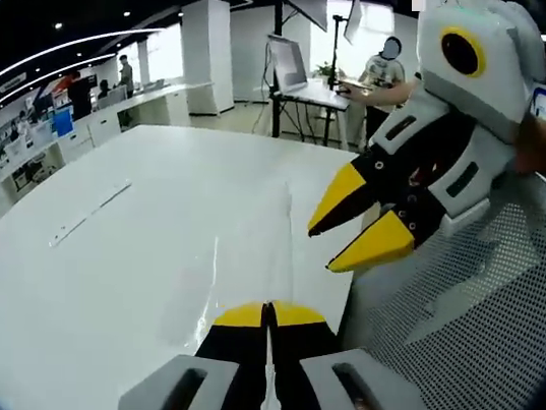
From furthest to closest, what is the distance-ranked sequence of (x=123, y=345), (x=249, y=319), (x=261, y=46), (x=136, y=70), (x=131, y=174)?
(x=136, y=70) > (x=261, y=46) > (x=131, y=174) > (x=123, y=345) > (x=249, y=319)

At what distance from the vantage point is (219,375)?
0.166 ft

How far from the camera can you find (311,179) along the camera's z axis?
0.54 metres

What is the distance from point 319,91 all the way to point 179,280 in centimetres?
93.6

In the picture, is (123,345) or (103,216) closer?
(123,345)

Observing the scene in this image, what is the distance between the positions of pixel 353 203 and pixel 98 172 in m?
0.83

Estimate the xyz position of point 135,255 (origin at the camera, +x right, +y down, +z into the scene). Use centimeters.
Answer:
(-24.6, 9.3, 32.4)

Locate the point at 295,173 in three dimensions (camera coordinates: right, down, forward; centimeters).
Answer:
(5.8, -8.2, 55.7)

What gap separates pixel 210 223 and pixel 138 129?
3.114ft

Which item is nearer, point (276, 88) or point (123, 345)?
point (123, 345)

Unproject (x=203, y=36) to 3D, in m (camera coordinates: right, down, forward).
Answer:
(-1.335, -3.366, 3.164)

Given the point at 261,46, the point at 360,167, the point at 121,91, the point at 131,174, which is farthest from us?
the point at 261,46

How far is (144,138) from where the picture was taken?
0.83 metres

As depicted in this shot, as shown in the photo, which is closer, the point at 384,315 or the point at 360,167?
the point at 360,167

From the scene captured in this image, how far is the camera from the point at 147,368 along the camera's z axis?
7.02 inches

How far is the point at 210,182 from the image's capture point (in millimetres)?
518

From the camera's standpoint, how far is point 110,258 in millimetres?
311

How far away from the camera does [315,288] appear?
295 millimetres

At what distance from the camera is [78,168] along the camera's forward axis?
2.075 feet

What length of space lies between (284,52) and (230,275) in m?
0.84

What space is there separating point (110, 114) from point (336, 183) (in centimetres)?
276.6

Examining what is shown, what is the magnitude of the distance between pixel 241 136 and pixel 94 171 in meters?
0.59

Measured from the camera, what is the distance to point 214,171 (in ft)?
1.85
